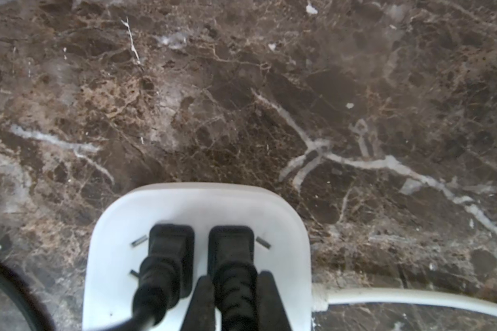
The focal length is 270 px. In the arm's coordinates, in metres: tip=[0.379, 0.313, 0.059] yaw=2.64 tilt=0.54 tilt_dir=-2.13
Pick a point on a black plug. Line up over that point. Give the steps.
Black plug: pixel (166, 269)
Going straight down, the gripper lands at: (236, 290)
Gap right in the image ≈ -0.023 m
Gap up in the image ≈ 0.009 m
Image right, in the arm's axes = (cos(yaw), sin(yaw)) = (cos(2.64), sin(2.64)) = (-0.877, 0.481)
Image up, in the arm's axes = (-sin(yaw), cos(yaw)) = (-0.481, -0.877)
Move = gap right × image right + gap up × image up = -0.023 × (-0.877, 0.481) + 0.009 × (-0.481, -0.877) = (0.016, -0.019) m
Target = tip + move = (0.379, 0.313) + (0.016, -0.019) = (0.395, 0.294) m
Distance to move = √(0.016² + (-0.019)²) = 0.025 m
Lined up already (within 0.02 m)? 0.025 ≥ 0.02, so no
